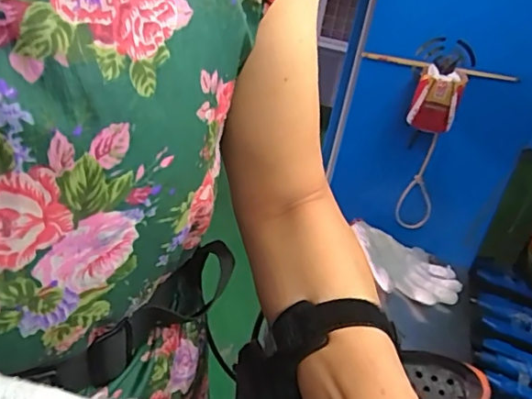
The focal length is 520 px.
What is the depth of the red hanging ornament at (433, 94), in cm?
80.4
